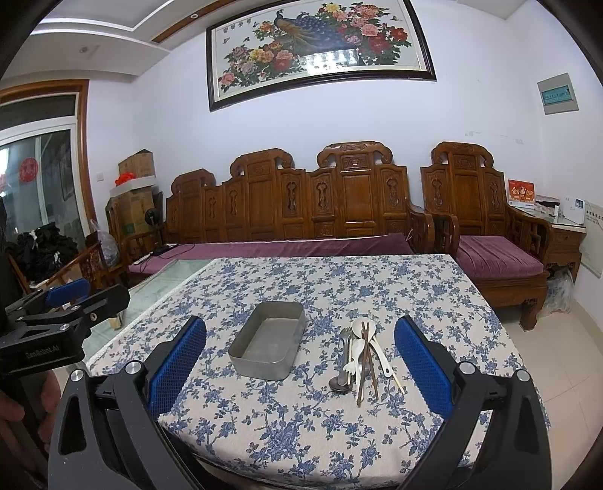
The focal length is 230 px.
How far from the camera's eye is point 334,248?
53.86 inches

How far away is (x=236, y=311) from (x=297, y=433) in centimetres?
42.3

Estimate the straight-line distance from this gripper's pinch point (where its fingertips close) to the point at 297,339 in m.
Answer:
0.376

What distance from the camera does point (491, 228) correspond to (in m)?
1.209

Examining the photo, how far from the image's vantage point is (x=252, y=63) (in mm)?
1373

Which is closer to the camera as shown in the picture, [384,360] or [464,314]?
[384,360]

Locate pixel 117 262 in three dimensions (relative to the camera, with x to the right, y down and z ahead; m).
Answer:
(-1.600, 0.074, 1.571)

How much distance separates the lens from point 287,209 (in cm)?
164.3

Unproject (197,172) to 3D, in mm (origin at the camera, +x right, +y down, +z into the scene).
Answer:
(-910, -725, 1823)

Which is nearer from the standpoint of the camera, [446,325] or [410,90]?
[446,325]

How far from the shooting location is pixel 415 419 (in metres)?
0.268

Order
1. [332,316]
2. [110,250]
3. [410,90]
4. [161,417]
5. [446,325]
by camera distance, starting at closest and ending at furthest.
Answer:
[161,417]
[446,325]
[332,316]
[410,90]
[110,250]

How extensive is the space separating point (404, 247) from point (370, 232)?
303mm

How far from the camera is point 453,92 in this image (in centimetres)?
108.4

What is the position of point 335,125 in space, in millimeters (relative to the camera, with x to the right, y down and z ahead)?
(251, -903, 1440)

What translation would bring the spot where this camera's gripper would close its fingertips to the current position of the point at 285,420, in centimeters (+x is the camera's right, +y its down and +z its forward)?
(-2.5, 23.8, 18.4)

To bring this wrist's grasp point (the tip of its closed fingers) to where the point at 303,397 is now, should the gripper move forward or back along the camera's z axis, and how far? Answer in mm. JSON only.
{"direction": "forward", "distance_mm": 228}

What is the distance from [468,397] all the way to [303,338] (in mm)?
489

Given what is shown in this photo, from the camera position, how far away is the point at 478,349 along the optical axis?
1.177 ft

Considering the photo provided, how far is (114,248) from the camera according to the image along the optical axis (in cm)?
156.2

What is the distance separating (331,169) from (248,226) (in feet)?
2.453

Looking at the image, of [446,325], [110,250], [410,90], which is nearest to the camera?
[446,325]

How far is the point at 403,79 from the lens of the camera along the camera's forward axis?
3.844 feet

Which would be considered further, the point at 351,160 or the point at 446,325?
the point at 351,160

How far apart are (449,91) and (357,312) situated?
5.549ft

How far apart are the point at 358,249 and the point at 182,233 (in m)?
1.572

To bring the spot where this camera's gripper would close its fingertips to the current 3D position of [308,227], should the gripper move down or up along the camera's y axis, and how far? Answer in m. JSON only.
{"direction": "up", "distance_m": 0.221}
